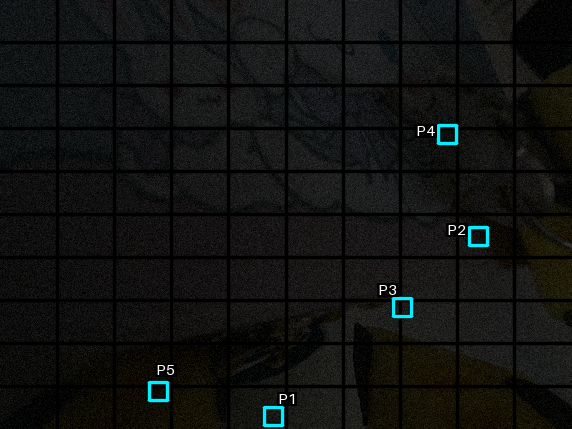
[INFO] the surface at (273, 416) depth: 106 millimetres
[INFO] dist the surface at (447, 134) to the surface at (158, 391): 67 millimetres
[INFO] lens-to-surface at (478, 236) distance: 64 millimetres
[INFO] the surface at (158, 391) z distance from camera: 62 millimetres
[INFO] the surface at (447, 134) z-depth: 58 millimetres
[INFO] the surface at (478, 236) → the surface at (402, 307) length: 107 millimetres
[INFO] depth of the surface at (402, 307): 161 millimetres
